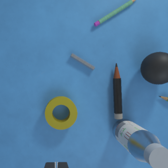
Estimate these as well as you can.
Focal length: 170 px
Operator: Please state the horizontal and vertical adjustment that aligns the gripper's axis with the driver bit @ column 82, row 61. Answer in cm.
Robot: 5.0 centimetres right, 8.4 centimetres up
Operator: From the tips of the fingers, how far forward along the approach axis is the marker @ column 117, row 94 (cm)?
Robot: 18.9 centimetres
Operator: Tool tip moves 40 centimetres along its heading. Still short of the driver bit @ column 82, row 61 afterwards? (Y/N)
Robot: N
Operator: For alignment with the bottle @ column 142, row 144, what lateral step should the arm take (cm)?
Robot: 11.9 centimetres right
Operator: Along the line the hand is pointing, how far ahead of the fingertips does the ball @ column 159, row 68 lie (cm)?
Robot: 15.2 centimetres
Operator: What two moves in the plane perpendicular to the gripper's axis would put the TCP in line with the pen @ column 114, row 12 (cm)?
Robot: 10.8 centimetres right, 17.5 centimetres up
Operator: how far the roll of tape @ column 65, row 121 from gripper fingers
Answer in cm.
Robot: 18.3 centimetres
